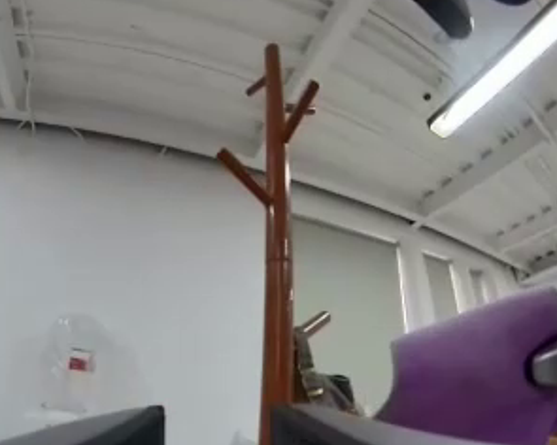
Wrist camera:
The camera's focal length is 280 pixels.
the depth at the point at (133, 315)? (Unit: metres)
1.37 meters
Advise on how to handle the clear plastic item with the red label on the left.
Pinch it gently to avoid tearing it.
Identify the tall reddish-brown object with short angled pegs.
It is a standing coat rack.
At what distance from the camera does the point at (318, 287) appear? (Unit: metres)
2.13 meters
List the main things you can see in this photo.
A brown coat rack, a bright ceiling light, a white ceiling and walls, window-like panels, a clear plastic bag with a red label, something purple, and dark gripper fingers are in view.
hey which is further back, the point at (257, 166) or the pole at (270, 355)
The point at (257, 166)
